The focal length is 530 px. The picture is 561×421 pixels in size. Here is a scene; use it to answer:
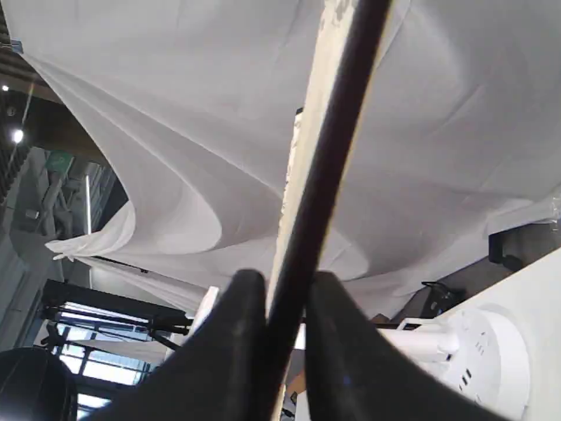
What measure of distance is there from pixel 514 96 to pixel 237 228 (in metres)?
1.172

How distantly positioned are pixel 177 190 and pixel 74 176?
470.2 cm

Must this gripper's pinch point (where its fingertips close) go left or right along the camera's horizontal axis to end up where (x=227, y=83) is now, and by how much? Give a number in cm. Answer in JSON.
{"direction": "left", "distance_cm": 15.1}

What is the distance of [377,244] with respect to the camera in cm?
207.6

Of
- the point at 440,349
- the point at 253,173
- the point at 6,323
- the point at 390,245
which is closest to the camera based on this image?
the point at 440,349

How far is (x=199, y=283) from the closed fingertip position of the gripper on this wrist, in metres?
2.563

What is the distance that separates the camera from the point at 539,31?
112.5 cm

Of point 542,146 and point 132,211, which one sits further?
point 132,211

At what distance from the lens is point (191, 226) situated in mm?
2179

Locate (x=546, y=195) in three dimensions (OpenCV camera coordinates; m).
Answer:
(0.801, -0.046, 1.606)

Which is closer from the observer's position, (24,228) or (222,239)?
(222,239)

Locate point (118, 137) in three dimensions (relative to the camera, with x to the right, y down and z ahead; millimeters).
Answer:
(-542, -245, 1779)

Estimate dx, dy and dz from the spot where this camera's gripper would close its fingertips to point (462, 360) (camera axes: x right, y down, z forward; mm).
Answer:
(194, 137, 458)

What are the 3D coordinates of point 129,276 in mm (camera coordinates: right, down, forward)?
(-754, 330, 2689)

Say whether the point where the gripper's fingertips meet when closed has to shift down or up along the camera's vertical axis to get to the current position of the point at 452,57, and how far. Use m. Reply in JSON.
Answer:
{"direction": "up", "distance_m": 0.376}

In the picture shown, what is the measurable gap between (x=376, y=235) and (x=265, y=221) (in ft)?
1.431

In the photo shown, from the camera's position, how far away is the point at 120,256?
244.6 centimetres

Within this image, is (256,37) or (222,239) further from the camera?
(222,239)

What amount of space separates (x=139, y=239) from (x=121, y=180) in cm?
37.5

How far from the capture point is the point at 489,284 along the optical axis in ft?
6.008

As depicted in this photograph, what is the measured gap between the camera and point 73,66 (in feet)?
5.045

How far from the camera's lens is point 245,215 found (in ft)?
6.811

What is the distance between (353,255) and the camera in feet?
7.166

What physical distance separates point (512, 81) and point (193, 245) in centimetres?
144.1

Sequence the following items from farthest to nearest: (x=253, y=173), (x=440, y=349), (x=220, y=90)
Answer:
(x=253, y=173) > (x=220, y=90) > (x=440, y=349)

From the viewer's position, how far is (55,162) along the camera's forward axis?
19.144 ft

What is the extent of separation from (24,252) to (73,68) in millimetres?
4809
